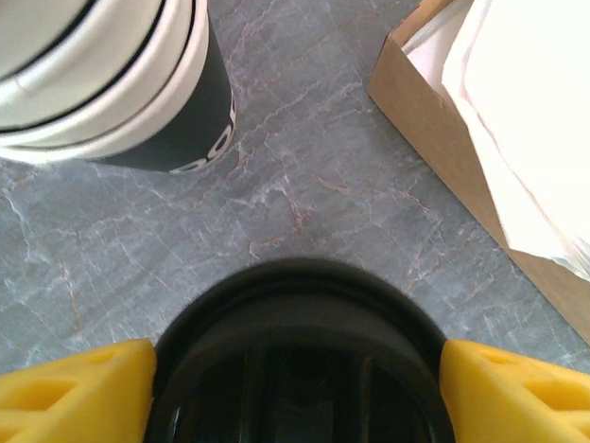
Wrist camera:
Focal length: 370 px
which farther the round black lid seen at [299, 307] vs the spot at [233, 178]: The spot at [233, 178]
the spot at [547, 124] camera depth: 17 cm
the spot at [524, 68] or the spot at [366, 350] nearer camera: The spot at [366, 350]
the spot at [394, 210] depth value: 20 cm
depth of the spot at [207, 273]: 21 cm
